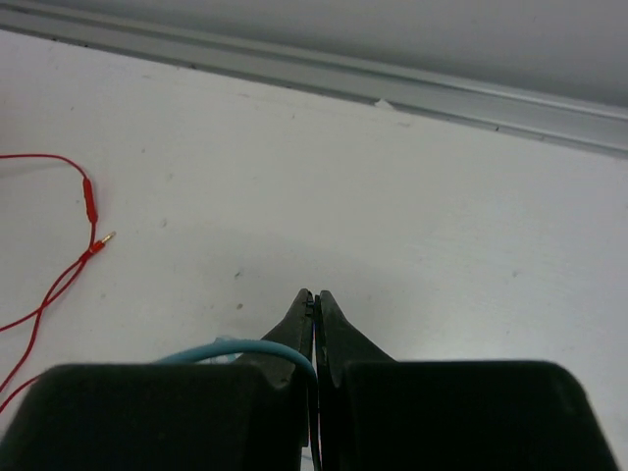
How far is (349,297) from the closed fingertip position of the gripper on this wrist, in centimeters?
16.5

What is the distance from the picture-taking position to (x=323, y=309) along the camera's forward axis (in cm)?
11.9

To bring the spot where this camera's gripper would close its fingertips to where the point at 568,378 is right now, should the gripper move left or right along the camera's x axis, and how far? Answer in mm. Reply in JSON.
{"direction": "right", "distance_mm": 24}

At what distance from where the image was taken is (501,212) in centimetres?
30.8

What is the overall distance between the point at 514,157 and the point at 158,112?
0.337 meters

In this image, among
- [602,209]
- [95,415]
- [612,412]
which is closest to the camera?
[95,415]

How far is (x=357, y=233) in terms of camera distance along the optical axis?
32.2cm

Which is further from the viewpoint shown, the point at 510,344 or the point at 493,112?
the point at 493,112

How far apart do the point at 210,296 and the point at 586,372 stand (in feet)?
0.953

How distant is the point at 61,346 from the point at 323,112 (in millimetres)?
315

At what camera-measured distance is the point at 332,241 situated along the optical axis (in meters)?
0.324

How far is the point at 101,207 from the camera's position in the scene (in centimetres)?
36.7

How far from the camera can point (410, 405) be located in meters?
0.032

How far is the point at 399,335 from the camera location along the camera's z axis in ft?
0.971

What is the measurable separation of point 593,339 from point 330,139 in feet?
0.847

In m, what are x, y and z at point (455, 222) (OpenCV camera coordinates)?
(0.111, -0.013, 0.312)

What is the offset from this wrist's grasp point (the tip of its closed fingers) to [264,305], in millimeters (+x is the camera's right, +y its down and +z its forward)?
(-43, 32, 170)

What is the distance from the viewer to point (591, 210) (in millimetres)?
298

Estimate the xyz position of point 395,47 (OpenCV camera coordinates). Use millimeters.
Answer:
(75, -186, 374)

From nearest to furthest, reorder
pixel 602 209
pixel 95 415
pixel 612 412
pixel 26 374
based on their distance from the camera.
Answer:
pixel 95 415 < pixel 612 412 < pixel 602 209 < pixel 26 374

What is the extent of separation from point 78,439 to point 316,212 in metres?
0.305

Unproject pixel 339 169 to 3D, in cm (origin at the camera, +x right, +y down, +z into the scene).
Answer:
(1.8, -6.1, 34.0)

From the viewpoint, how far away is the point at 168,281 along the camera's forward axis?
13.28 inches

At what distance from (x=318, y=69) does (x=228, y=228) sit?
186mm

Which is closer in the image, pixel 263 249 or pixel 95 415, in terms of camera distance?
pixel 95 415

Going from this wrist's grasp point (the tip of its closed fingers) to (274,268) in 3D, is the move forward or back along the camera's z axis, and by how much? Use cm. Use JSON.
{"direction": "forward", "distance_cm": 17.7}

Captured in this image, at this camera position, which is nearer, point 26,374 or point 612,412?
point 612,412
